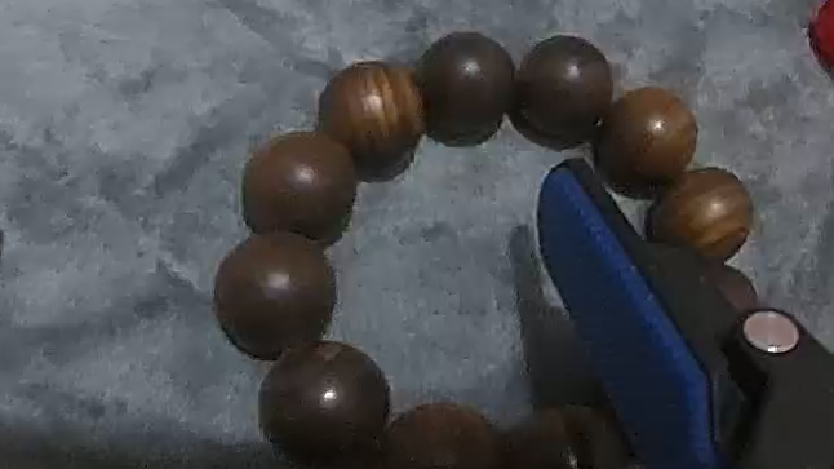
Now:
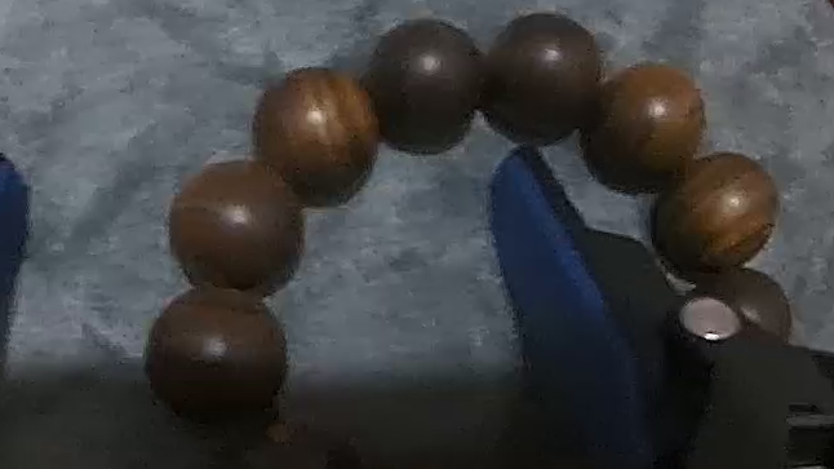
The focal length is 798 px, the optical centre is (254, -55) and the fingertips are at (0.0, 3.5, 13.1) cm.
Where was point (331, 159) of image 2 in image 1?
[384, 134]
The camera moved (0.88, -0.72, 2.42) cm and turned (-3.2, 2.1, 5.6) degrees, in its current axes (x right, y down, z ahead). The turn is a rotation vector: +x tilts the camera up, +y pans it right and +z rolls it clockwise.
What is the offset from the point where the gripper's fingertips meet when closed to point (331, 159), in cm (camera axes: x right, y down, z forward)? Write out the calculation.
Match in image 1: (384, 134)
Lens distortion: small
Without the rotation = (384, 134) rotated by (3.2, -2.1, -5.6) degrees = (368, 75)
Shift in y = 75 − 159 = -84 px
Pixels from centre = 75 − (-55) = 130 px
Depth = (focal length × move down − pixels from centre × move ahead) / shift = (798 × (-0.72) − 130 × 2.42) / (-84) = (-574.56 − 314.6) / (-84) = -889.16 / (-84) = 10.6 cm
Right of the camera = (x − centre x) × depth / focal length = (331 − 254) × 10.6 / 798 = 1.0 cm
Down from the camera = (y − centre y) × depth / focal length = (159 − (-55)) × 10.6 / 798 = 2.8 cm
From the fingertips = (right, down, depth) − fingertips = (1.0, 2.8, 10.6) − (0.0, 3.5, 13.1) = (1.0, -0.7, -2.5) cm
Is that point where the fingertips would close? maybe
